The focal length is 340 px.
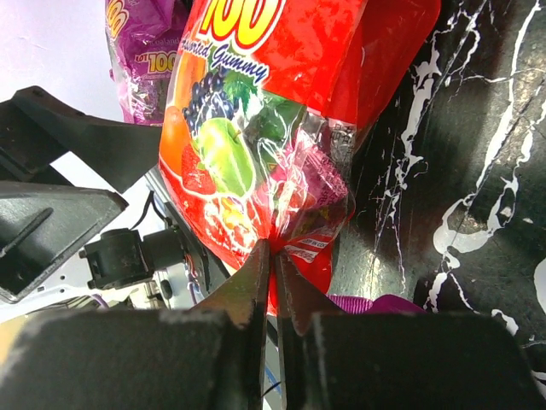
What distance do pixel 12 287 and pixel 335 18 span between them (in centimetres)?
20.7

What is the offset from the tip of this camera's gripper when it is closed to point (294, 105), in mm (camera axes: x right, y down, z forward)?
(8, -56, -32)

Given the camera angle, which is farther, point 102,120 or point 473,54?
point 102,120

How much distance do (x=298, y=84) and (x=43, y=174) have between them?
0.717ft

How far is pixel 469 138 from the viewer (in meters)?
0.13

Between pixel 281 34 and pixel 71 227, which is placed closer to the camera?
pixel 281 34

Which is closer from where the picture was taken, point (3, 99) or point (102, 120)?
point (102, 120)

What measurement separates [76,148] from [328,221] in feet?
0.70

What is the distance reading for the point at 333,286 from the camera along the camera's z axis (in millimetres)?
234

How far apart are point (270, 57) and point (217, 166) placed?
50 millimetres

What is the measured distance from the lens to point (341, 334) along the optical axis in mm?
37

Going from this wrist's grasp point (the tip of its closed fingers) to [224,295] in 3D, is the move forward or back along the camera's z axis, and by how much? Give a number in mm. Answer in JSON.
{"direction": "back", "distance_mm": 61}

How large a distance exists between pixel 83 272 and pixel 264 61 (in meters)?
0.47

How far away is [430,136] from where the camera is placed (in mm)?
140

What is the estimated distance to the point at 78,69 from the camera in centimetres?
63.6

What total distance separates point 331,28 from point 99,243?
485 mm

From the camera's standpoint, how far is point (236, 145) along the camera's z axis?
0.14m

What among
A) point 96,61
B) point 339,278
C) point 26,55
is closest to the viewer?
point 339,278

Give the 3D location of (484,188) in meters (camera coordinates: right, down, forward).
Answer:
(0.079, -0.008, 0.126)

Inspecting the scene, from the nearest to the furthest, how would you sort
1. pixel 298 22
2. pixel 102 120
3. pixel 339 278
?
pixel 298 22
pixel 339 278
pixel 102 120

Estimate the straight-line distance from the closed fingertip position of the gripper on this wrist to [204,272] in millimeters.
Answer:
385

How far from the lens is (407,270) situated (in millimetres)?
170

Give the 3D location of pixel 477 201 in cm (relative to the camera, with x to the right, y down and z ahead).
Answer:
(7.9, -0.3, 13.0)

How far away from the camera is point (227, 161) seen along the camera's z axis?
0.14m

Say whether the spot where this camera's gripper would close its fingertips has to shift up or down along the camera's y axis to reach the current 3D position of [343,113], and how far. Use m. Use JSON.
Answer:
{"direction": "up", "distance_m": 0.054}

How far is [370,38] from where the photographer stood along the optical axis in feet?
0.39

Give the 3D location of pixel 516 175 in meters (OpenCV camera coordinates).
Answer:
(0.084, -0.012, 0.115)
